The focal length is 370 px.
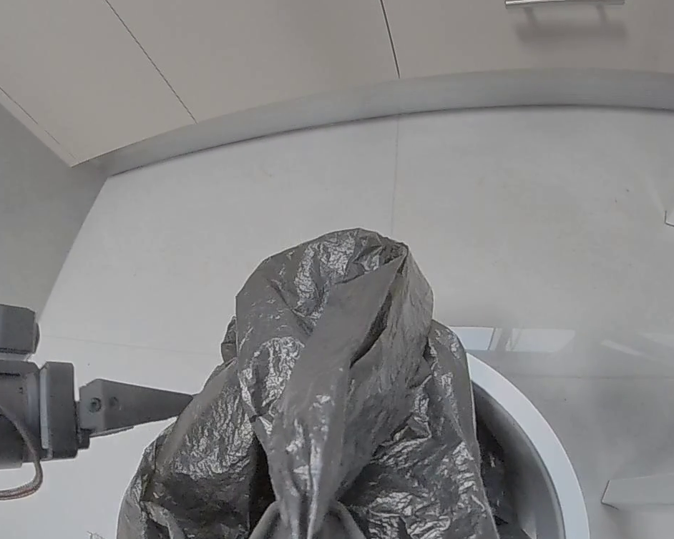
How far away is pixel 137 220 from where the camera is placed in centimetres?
74.1

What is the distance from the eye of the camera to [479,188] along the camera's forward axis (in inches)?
20.92

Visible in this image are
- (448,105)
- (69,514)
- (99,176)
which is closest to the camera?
(69,514)

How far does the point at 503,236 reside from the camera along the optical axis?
48.1cm

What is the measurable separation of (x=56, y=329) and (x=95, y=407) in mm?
683

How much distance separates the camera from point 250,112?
0.679 metres

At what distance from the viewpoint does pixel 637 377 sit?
343 millimetres

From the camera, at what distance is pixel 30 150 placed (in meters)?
0.663

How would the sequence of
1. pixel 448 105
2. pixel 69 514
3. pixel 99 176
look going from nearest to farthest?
pixel 69 514 → pixel 448 105 → pixel 99 176

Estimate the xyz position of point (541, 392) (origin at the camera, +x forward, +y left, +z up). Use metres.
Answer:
(0.370, -0.229, -0.131)

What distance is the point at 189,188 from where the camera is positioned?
738 mm

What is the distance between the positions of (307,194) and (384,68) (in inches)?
9.24

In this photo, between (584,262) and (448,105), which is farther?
(448,105)

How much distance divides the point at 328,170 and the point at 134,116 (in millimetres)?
392

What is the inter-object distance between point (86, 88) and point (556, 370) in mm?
862

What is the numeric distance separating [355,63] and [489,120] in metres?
0.249

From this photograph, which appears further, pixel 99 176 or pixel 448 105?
pixel 99 176

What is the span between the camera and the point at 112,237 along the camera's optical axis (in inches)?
29.19

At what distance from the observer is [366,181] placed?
0.601 metres

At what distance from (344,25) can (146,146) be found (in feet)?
1.835

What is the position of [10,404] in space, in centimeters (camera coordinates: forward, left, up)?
(13.7, 16.5, -6.6)

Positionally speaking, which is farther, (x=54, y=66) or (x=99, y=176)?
(x=99, y=176)

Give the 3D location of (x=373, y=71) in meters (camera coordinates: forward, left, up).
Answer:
(0.522, -0.058, 0.295)
